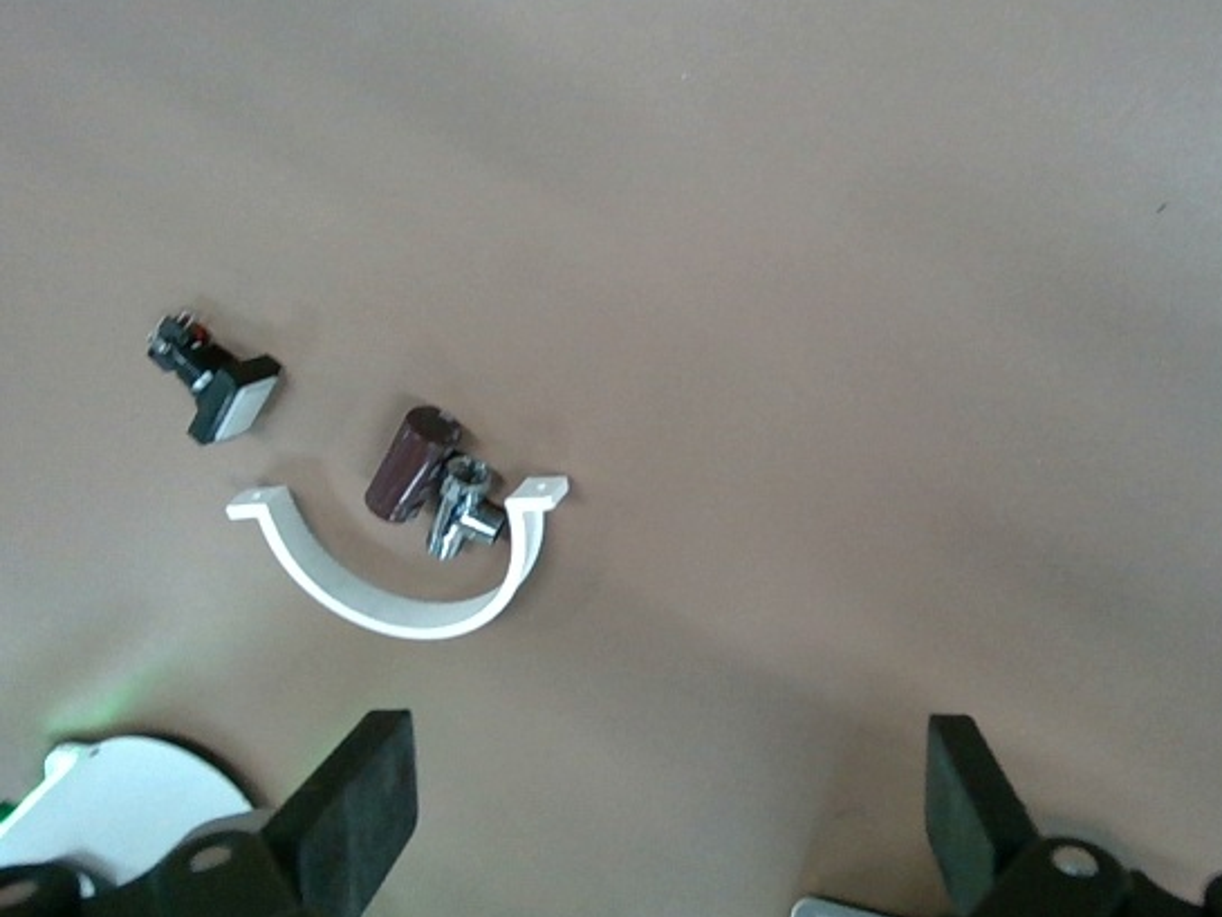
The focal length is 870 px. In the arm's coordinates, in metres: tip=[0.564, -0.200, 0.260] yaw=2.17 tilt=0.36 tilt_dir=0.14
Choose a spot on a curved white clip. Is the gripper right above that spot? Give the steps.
Curved white clip: pixel (395, 615)
Spot straight below the gripper: (792, 342)
Offset right in the image ≈ -0.230 m
Offset up in the image ≈ -0.171 m
Image right, in the arm's axes = (cos(yaw), sin(yaw)) = (cos(2.17), sin(2.17)) = (-0.564, 0.826)
Image up, in the arm's axes = (-sin(yaw), cos(yaw)) = (-0.826, -0.564)
Move = offset right * image right + offset up * image up = -0.230 * (-0.564, 0.826) + (-0.171) * (-0.826, -0.564) = (0.271, -0.094) m
New position = tip + move = (0.564, -0.200) + (0.271, -0.094) = (0.835, -0.294) m
Distance to move = sqrt(0.271^2 + (-0.094)^2) = 0.287 m
Lined up (within 0.02 m)? 0.287 >= 0.02, so no
